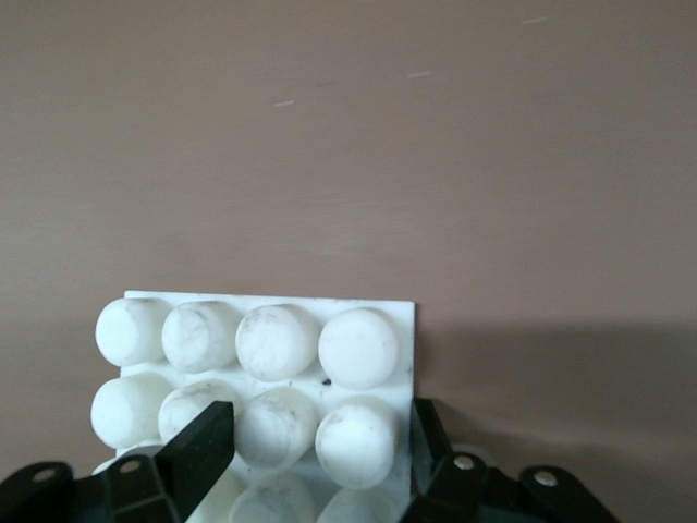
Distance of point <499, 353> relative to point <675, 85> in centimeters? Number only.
10.4

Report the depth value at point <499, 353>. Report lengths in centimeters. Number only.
14.5

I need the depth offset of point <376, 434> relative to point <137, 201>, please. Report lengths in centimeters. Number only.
-4.9

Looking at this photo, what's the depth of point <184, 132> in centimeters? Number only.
18.7

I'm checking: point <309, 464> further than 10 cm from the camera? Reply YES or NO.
YES

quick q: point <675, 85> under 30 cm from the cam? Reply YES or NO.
YES

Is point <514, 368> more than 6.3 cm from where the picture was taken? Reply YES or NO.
YES

